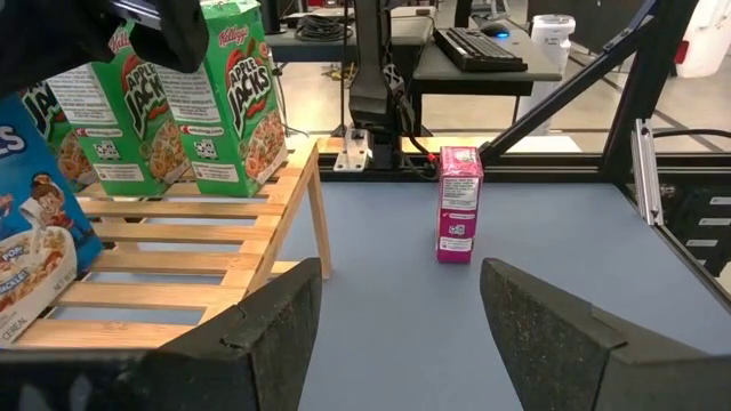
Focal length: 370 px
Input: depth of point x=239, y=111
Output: approx. 24.3 cm
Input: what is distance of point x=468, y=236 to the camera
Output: approx. 41.4 cm
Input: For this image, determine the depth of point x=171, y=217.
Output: approx. 25.8 cm
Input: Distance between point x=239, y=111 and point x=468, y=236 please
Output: approx. 27.8 cm
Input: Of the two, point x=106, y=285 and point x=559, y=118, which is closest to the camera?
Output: point x=106, y=285
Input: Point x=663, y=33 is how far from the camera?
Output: approx. 45.4 cm
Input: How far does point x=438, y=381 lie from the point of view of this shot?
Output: approx. 32.3 cm
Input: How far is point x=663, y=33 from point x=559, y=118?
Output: approx. 266.8 cm
